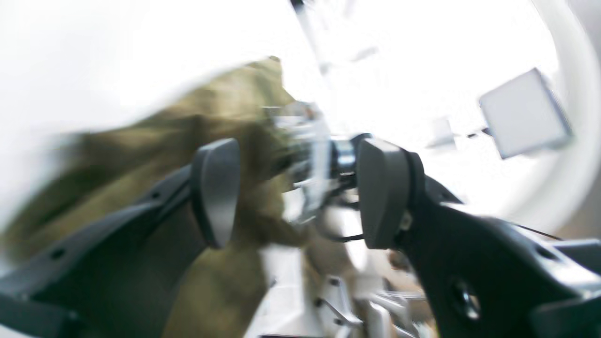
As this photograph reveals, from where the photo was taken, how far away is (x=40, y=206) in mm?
152

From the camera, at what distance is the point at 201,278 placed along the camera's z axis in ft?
0.748

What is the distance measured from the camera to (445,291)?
0.231ft

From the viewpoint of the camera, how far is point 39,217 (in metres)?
0.151

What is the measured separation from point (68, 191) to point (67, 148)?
0.028 m

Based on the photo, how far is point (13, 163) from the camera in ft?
0.468

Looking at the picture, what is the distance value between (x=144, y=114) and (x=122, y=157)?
0.145ft

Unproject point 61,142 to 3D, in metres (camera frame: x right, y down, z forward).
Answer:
(-0.157, -0.018, 0.162)

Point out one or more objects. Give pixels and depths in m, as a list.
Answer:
- t-shirt (142, 155): 0.198 m

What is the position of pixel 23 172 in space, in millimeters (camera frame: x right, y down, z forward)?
(-164, 1, 146)

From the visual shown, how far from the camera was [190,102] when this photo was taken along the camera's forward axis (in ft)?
0.816

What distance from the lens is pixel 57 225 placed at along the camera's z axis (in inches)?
6.04

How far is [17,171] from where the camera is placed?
0.470ft
